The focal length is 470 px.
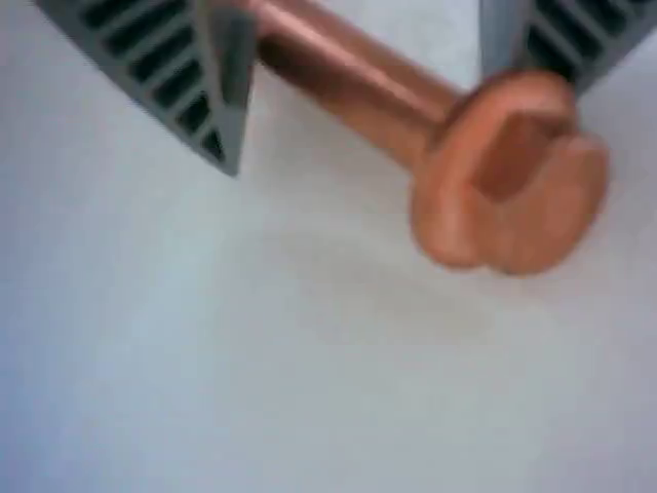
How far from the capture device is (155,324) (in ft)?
0.439

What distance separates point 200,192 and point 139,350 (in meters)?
0.052

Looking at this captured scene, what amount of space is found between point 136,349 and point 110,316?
0.012 m

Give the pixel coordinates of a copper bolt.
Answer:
(453, 153)

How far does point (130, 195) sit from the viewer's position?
0.391 ft

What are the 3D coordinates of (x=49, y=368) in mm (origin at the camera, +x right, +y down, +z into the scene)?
(-77, 37, 135)

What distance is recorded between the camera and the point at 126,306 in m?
0.131

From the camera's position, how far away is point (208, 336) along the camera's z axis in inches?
5.34

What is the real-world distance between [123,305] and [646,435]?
0.618ft

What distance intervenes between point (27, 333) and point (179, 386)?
1.74 inches

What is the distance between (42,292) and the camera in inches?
4.96

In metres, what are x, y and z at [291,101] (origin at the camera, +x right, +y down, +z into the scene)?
(-0.006, -0.034, 0.114)

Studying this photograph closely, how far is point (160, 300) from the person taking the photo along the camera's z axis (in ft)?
0.431

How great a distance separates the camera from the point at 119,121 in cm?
11.4

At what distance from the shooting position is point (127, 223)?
0.122m
